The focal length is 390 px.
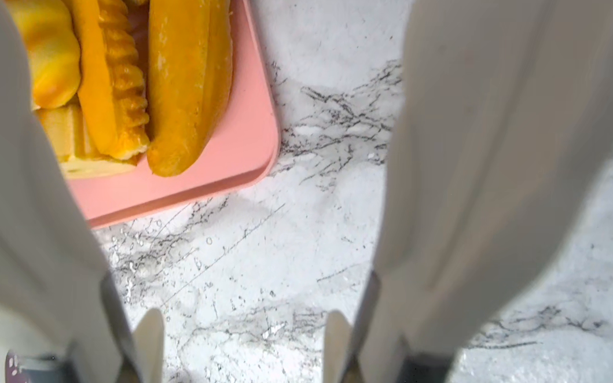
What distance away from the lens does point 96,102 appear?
0.242m

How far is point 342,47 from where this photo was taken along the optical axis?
0.878 feet

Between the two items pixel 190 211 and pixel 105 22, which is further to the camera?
pixel 190 211

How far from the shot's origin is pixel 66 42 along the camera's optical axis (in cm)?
23.7

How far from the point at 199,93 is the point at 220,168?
0.223ft

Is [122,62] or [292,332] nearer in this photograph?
[122,62]

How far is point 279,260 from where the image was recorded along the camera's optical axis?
11.77 inches

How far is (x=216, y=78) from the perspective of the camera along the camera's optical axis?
0.850 feet

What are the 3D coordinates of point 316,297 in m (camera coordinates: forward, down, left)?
(0.293, 0.071, -0.004)

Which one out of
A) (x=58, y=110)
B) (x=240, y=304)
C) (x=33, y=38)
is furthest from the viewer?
(x=240, y=304)

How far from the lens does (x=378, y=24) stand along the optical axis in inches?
10.20

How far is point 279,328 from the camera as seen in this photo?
30.5 centimetres

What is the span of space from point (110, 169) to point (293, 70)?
0.169 metres

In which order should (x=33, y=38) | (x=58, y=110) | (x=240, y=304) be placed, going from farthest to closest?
(x=240, y=304) → (x=58, y=110) → (x=33, y=38)

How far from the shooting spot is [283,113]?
0.286 metres

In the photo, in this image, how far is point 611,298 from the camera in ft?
0.788

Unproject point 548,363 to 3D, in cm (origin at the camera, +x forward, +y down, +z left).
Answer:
(25.3, 9.1, -13.4)

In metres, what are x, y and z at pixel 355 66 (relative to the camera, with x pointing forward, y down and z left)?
(0.266, -0.079, -0.030)

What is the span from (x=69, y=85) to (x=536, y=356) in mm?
333

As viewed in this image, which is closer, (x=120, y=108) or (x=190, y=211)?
(x=120, y=108)

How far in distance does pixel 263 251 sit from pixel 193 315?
0.090 m

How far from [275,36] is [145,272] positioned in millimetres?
226

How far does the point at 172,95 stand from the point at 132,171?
0.378ft
